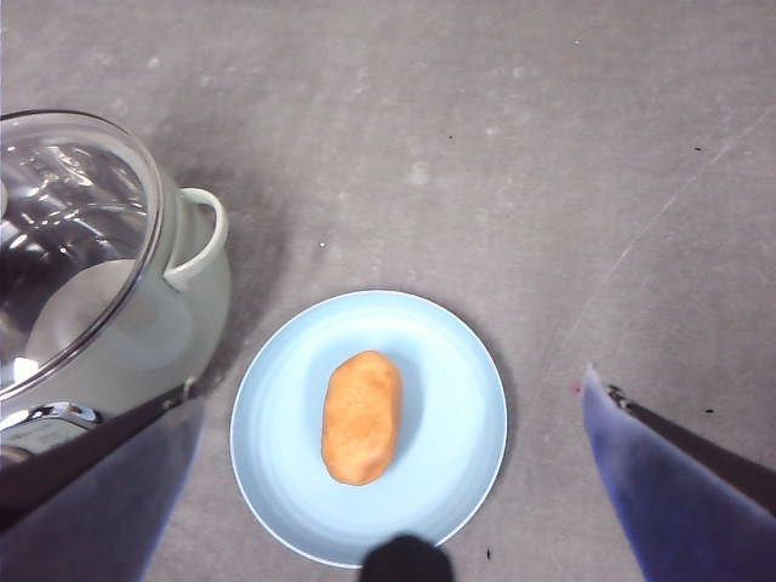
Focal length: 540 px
Operator: From the image, estimate how long the potato really is.
Robot: Along its longest axis, the potato measures 89 mm.
Operator: Does the plate stretch wider than 91 mm? True or false?
Robot: true
Operator: Quick check: width of the potato?
Robot: For the potato, the width is 51 mm.
Operator: the dark grey table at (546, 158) or the potato nearer to camera
Robot: Comparing how far the dark grey table and the potato are from the camera, the nearer is the potato.
Operator: Say the depth of the plate.
Robot: The plate is at a depth of 408 mm.
